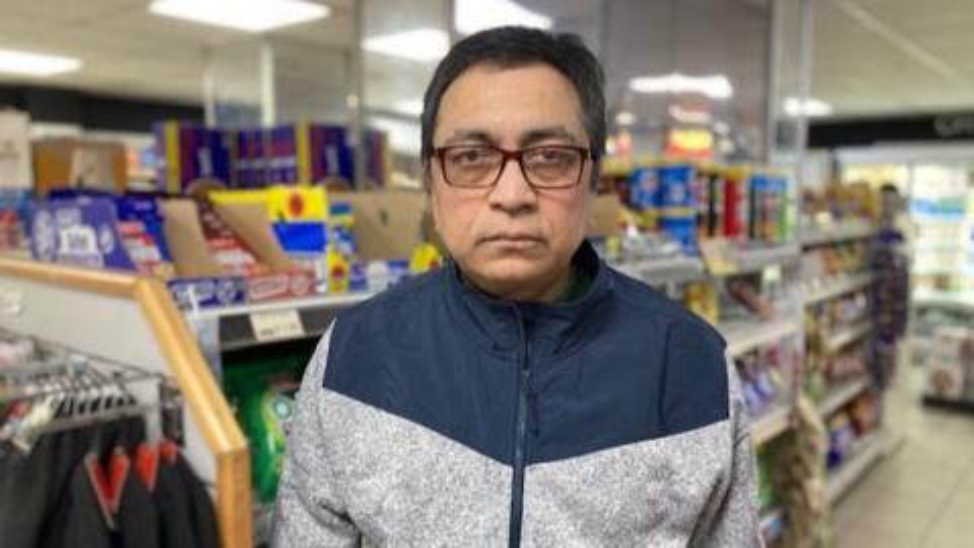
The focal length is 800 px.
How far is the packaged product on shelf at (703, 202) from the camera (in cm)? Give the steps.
Edges: (703, 170), (703, 236)
Physical size ≈ 23.4 cm
Size in pixels = 236 - 170 = 66 px
Depth = focal length * physical size / size in pixels = 800 * 23.4 / 66 = 283.6 cm
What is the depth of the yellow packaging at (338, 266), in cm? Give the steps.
Edges: (334, 244), (337, 293)
Physical size ≈ 9.8 cm
Size in pixels = sqrt((337 - 334)^2 + (293 - 244)^2) = 49 px
Depth = focal length * physical size / size in pixels = 800 * 9.8 / 49 = 160.0 cm
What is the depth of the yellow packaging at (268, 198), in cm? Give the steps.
Edges: (212, 202), (328, 202)
Physical size ≈ 24.8 cm
Size in pixels = 328 - 212 = 116 px
Depth = focal length * physical size / size in pixels = 800 * 24.8 / 116 = 171.0 cm
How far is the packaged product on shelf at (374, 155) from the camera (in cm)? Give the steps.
Edges: (373, 128), (372, 189)
Physical size ≈ 27.7 cm
Size in pixels = sqrt((373 - 372)^2 + (189 - 128)^2) = 61 px
Depth = focal length * physical size / size in pixels = 800 * 27.7 / 61 = 363.3 cm
